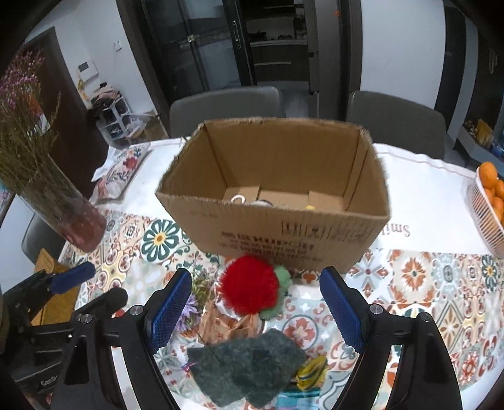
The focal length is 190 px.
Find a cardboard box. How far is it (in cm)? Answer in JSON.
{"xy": [283, 233], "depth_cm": 18.5}
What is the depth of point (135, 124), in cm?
129.3
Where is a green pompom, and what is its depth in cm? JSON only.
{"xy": [282, 274], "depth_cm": 22.5}
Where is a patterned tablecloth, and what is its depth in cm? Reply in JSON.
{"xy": [416, 274], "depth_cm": 22.4}
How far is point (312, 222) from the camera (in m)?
0.16
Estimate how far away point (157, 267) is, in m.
0.31
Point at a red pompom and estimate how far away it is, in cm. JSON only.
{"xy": [249, 285], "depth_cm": 21.5}
